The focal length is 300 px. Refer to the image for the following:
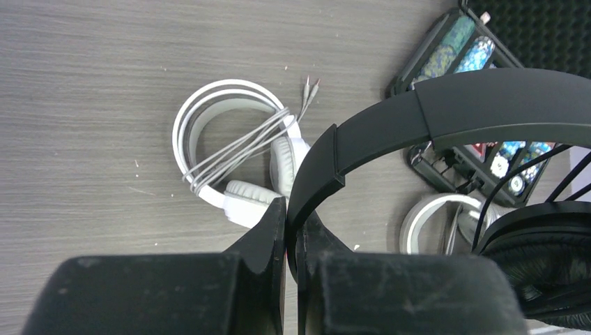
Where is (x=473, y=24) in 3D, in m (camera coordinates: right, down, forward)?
(0.309, -0.251, 0.517)

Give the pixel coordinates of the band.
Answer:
(238, 143)

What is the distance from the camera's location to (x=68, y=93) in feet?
1.352

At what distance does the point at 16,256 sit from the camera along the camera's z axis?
1.278ft

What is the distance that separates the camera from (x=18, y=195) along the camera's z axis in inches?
15.46

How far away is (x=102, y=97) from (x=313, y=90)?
31.3 centimetres

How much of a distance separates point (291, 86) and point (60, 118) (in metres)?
0.334

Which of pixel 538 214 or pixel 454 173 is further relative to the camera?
pixel 454 173

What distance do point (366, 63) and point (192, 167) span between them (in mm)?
346

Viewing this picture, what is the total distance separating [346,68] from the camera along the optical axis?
1.713ft

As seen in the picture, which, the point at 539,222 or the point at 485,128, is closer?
the point at 485,128

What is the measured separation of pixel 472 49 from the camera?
0.519 metres

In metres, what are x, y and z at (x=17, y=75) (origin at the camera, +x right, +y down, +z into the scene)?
(-0.370, -0.125, 0.398)

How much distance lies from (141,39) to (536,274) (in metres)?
0.511

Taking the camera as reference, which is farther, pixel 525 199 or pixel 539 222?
pixel 525 199

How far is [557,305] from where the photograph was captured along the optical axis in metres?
0.132

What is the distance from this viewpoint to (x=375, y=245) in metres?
0.523

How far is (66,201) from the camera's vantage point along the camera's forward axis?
0.406 meters
